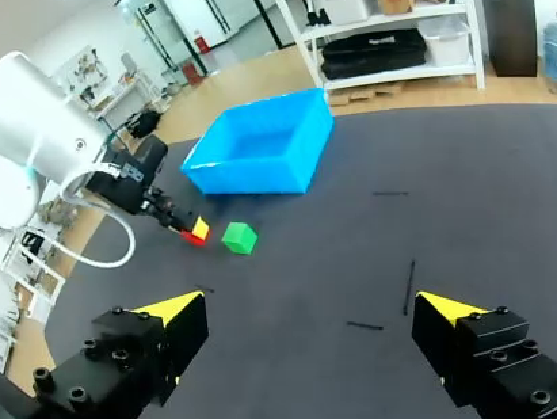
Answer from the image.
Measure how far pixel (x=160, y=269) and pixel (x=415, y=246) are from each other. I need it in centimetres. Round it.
39
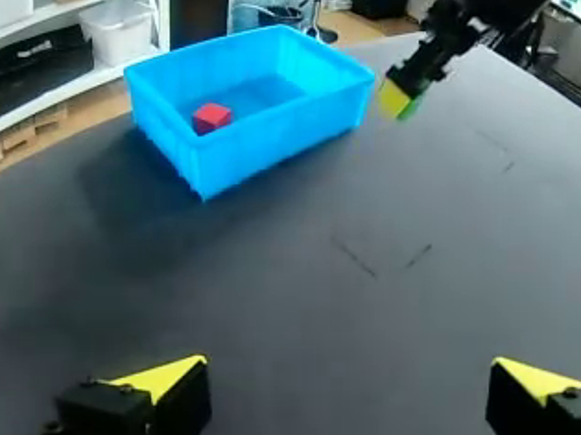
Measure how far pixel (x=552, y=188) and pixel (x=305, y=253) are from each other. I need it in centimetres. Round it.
35
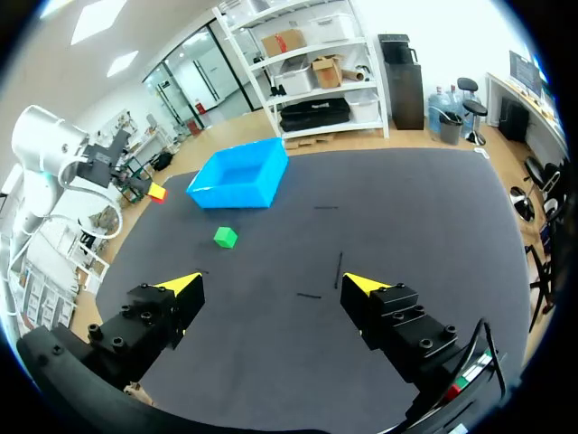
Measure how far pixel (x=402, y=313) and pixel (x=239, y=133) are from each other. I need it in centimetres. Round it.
306
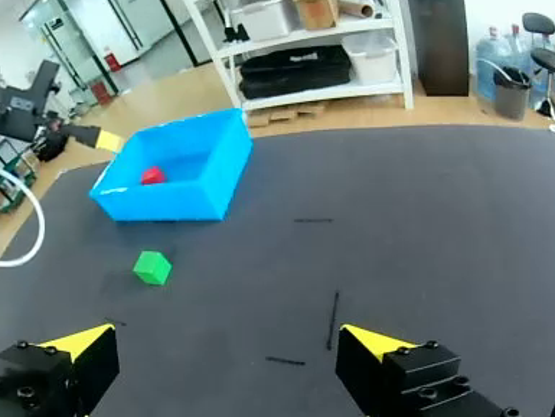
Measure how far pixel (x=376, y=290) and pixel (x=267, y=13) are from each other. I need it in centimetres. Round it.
158
